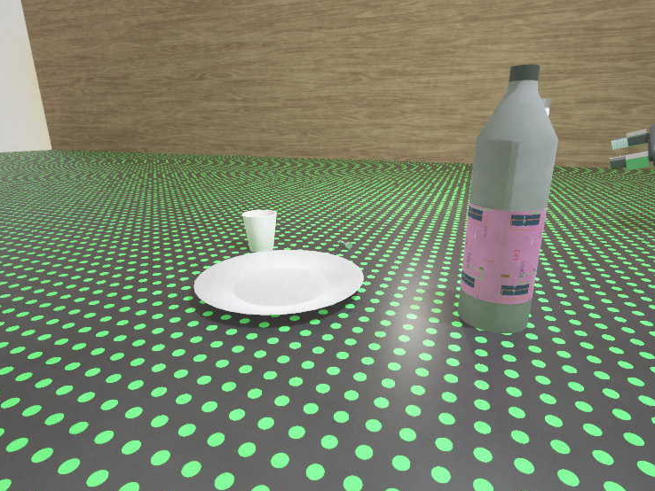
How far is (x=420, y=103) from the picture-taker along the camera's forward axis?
2664 mm

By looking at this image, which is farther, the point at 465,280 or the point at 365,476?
the point at 465,280

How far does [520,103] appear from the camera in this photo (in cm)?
40.0

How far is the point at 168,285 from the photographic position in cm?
60.9

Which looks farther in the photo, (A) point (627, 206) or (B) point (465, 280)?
(A) point (627, 206)

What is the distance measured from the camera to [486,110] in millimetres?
2521

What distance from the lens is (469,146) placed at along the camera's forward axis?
2.626 metres

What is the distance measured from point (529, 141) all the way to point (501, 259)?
135 millimetres

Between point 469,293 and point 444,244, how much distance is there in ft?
1.159

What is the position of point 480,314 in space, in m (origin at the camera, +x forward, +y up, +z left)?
(0.465, -0.086, -0.192)

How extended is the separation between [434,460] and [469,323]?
0.746 ft

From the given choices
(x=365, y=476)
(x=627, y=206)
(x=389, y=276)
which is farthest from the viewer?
(x=627, y=206)

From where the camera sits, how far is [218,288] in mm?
572

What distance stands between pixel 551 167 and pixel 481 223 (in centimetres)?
9.6

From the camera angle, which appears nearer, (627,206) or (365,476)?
(365,476)

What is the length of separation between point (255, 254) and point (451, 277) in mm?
352

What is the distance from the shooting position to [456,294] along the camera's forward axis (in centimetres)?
56.8

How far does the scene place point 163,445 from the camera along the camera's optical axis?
306 mm

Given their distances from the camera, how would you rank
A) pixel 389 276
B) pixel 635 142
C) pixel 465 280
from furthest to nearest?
pixel 635 142
pixel 389 276
pixel 465 280

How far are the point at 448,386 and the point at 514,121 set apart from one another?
0.288 meters

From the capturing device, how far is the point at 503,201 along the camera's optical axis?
41.6 centimetres

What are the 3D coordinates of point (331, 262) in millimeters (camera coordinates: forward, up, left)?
(665, -31, -7)

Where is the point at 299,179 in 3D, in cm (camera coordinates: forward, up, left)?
(183.1, 32.5, 13.6)
